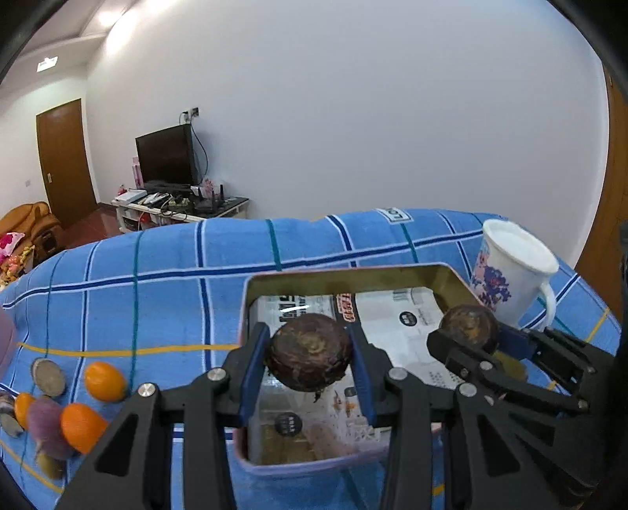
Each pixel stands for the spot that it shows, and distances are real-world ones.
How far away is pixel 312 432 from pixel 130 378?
161 mm

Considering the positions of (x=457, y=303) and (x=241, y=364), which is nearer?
(x=241, y=364)

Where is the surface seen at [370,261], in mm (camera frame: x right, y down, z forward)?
(67, -7, 249)

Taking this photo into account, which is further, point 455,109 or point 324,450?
point 455,109

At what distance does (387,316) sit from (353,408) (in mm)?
101

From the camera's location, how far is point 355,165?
109.9 cm

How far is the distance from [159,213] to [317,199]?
40.87 inches

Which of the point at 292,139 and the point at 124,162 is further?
the point at 124,162

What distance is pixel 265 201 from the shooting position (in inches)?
57.04

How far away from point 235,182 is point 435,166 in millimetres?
1195

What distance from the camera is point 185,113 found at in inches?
51.08

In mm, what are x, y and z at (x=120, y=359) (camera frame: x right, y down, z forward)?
(-178, 87, 165)

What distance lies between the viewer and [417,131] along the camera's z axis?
868 millimetres

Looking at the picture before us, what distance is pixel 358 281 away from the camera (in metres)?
0.228

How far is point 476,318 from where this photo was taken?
12.2 cm

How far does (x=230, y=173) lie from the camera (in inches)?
56.95

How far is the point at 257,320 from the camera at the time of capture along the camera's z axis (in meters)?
0.210

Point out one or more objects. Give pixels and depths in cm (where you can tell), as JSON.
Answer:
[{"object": "blue checked cloth", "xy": [156, 297], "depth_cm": 20.9}, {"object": "purple fruit", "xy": [45, 425]}, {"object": "dark brown round fruit", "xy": [308, 345], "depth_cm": 9.9}, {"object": "newspaper-lined metal tin", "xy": [345, 271], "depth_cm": 21.7}]
